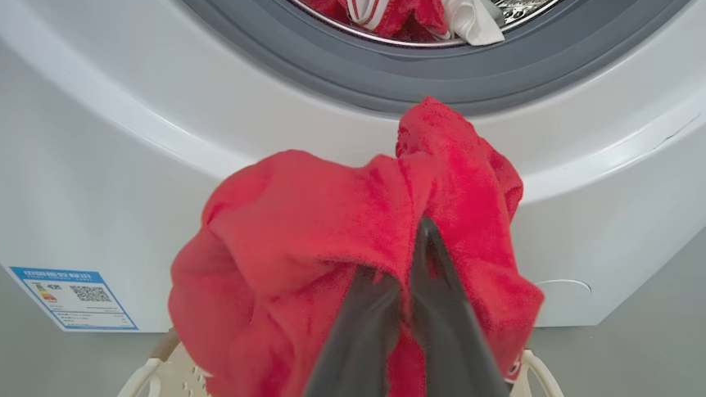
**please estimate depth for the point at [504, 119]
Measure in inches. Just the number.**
9.6

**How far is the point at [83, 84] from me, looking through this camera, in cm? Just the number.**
21.9

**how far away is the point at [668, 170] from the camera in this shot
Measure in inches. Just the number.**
10.0

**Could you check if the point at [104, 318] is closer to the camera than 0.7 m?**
yep

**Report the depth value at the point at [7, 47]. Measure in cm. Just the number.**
19.7

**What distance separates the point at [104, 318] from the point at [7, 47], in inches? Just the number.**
10.7

